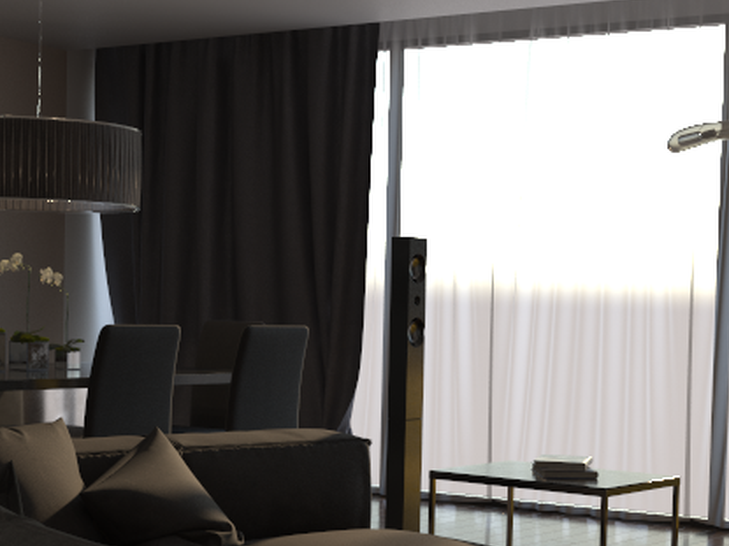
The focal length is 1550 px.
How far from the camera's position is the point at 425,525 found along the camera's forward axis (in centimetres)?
735

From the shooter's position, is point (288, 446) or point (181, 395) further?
point (181, 395)

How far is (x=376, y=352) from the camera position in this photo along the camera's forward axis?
27.8 ft

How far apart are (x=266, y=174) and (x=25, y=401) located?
302 cm

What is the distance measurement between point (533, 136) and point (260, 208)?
5.49 feet

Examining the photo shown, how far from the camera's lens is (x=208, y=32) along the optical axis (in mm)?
8455

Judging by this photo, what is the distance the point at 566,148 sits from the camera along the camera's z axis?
7870 millimetres

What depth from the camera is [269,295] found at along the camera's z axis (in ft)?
28.7

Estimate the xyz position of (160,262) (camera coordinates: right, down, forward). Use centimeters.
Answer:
(-119, -6, 910)

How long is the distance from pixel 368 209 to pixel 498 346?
104 centimetres

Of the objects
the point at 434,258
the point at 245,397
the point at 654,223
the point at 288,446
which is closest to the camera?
the point at 288,446

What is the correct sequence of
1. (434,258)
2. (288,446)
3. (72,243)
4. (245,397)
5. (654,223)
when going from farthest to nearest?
(72,243)
(434,258)
(654,223)
(245,397)
(288,446)

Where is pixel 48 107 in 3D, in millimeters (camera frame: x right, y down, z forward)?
(-1830, -950, 9074)

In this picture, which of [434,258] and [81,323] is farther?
[81,323]

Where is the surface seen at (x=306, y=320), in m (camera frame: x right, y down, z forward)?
(-0.32, 0.27, 8.58)

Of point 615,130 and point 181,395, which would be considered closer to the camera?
point 615,130

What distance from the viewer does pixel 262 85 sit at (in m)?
8.78

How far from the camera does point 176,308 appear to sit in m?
8.92

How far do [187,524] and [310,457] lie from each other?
2.51 ft

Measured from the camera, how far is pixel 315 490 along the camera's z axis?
14.3ft

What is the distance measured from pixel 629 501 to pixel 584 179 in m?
1.64

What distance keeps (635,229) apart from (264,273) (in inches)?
86.2

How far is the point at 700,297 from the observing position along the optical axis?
296 inches
